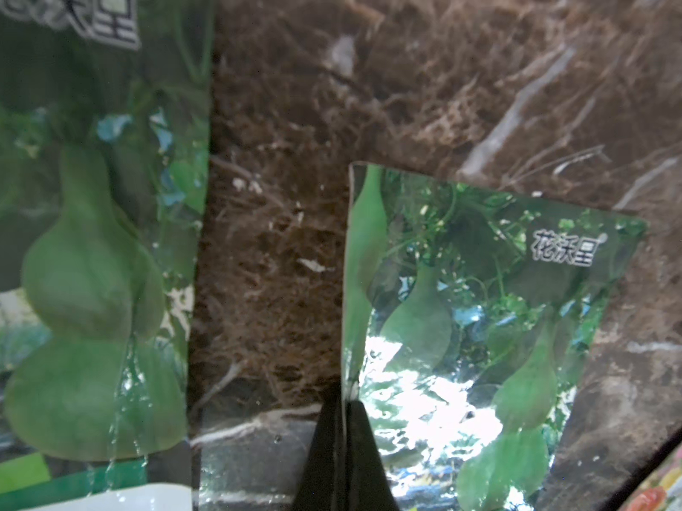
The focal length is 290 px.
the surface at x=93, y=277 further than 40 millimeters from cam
Yes.
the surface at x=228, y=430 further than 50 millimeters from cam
Yes.
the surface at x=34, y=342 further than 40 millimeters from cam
Yes.
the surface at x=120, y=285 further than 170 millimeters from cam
No.
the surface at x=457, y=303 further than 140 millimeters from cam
No.
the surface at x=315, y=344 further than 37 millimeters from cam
Yes.
